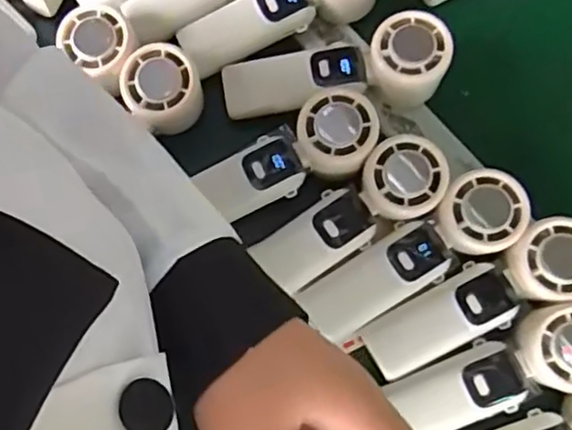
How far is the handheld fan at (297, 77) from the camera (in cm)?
49.4
